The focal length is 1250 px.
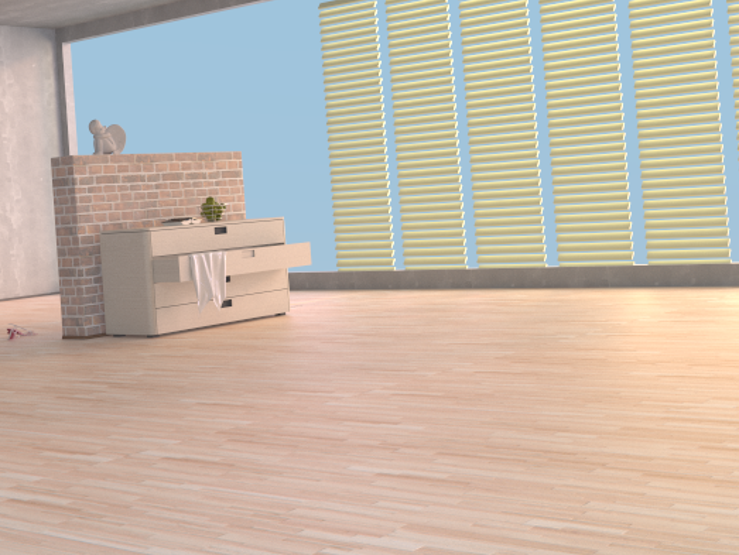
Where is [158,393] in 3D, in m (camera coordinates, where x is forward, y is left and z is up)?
(4.86, 0.82, -0.45)

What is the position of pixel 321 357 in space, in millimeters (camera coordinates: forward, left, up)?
(5622, 216, -357)

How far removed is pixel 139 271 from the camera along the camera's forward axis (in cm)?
695

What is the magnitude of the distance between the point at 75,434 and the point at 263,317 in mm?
3744

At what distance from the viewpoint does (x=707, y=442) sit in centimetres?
337

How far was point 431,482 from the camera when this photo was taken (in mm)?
3111

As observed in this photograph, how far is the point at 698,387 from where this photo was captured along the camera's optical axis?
423 centimetres

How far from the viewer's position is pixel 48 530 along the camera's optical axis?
286cm

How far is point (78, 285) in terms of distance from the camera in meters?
7.12

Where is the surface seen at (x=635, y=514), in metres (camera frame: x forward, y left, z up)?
(2.71, -0.56, -0.50)

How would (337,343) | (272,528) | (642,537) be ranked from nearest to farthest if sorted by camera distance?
(642,537) < (272,528) < (337,343)

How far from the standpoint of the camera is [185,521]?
2.86m

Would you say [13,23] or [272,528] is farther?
[13,23]

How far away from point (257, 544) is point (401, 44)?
6.88 m

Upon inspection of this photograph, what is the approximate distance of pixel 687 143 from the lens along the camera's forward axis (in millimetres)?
7901

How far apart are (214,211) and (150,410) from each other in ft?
10.6

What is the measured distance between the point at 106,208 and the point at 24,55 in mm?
4556

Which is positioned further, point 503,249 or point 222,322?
point 503,249

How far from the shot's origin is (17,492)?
327 cm

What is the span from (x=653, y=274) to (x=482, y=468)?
5131 millimetres

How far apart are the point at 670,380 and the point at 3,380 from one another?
2894 mm

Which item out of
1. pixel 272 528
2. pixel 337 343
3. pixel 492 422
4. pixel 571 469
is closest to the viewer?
pixel 272 528
